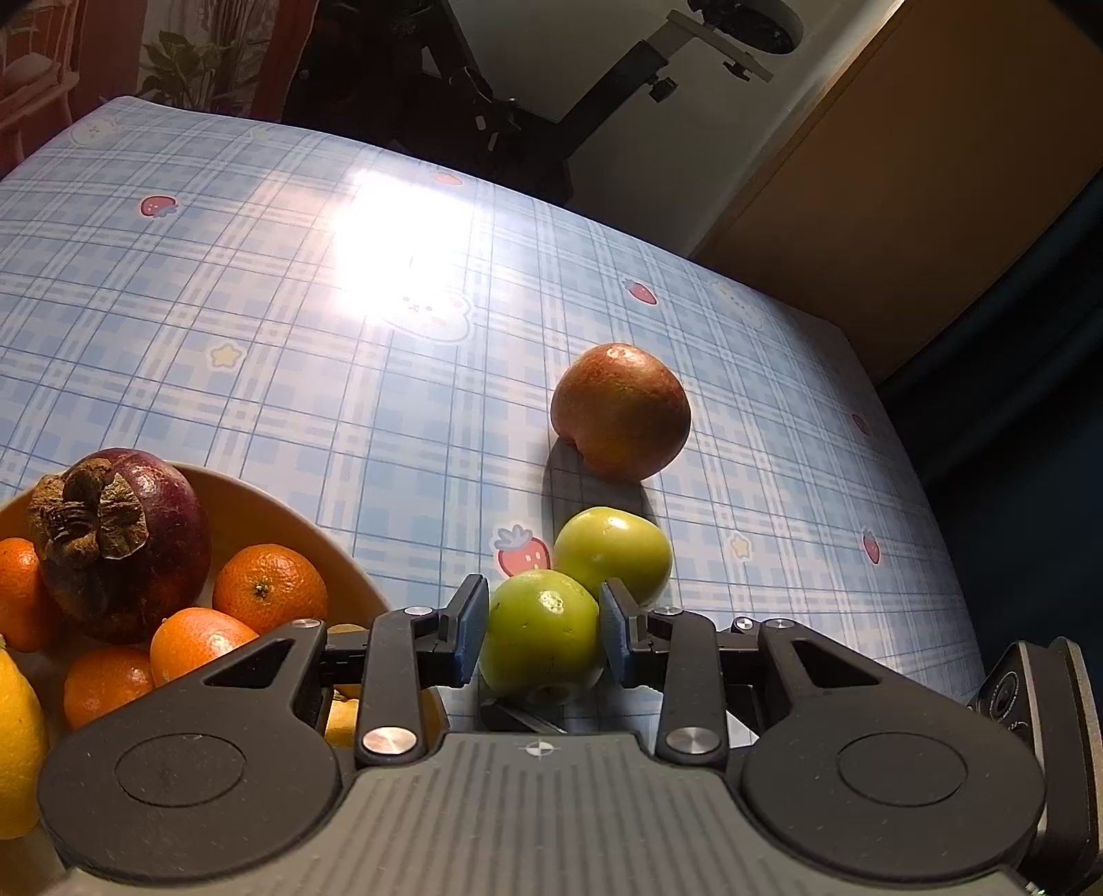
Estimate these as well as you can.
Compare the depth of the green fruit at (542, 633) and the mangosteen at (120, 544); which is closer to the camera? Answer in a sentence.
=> Out of the green fruit at (542, 633) and the mangosteen at (120, 544), closest to the camera is the mangosteen.
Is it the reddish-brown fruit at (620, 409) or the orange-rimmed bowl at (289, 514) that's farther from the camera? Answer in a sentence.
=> As for the reddish-brown fruit at (620, 409) and the orange-rimmed bowl at (289, 514), the farther away is the reddish-brown fruit.
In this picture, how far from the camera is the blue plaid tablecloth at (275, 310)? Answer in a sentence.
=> In camera coordinates, the blue plaid tablecloth at (275, 310) has a depth of 22cm.
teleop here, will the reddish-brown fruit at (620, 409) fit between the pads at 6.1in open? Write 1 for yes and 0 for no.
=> 1
